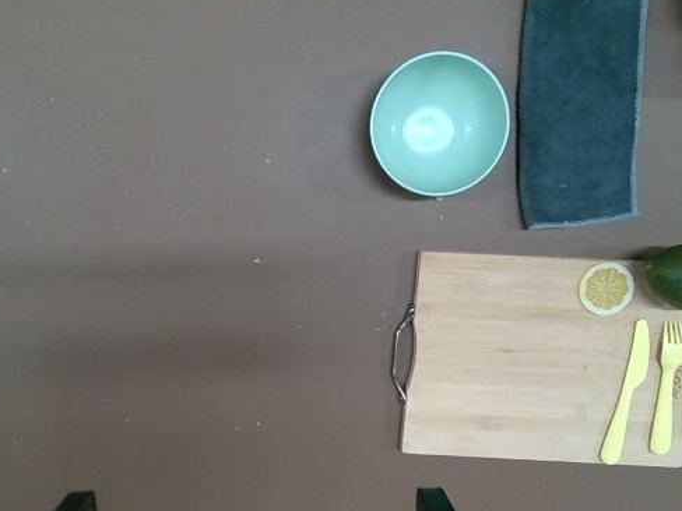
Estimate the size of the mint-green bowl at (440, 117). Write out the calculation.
Real span ≈ 13.7 cm
Opposite edges: (440, 52), (440, 196)
Apparent span = 196 - 52 = 144 px
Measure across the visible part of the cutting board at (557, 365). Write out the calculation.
Real span ≈ 23.6 cm
Opposite edges: (553, 459), (563, 258)
Apparent span = √((563 - 553)² + (459 - 258)²) = 201 px
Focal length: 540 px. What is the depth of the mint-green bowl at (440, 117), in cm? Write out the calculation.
Distance = focal length · real span / apparent span = 540 · 13.7 / 144 = 51.4 cm
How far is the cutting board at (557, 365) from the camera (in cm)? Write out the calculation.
Distance = focal length · real span / apparent span = 540 · 23.6 / 201 = 63.4 cm
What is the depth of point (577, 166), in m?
0.568
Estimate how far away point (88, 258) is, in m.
0.602
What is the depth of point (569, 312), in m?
0.593
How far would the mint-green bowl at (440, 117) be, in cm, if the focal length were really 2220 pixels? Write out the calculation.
Distance = focal length · real span / apparent span = 2220 · 13.7 / 144 = 211.2 cm
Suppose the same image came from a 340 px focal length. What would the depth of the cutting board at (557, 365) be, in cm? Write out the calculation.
Distance = focal length · real span / apparent span = 340 · 23.6 / 201 = 39.9 cm
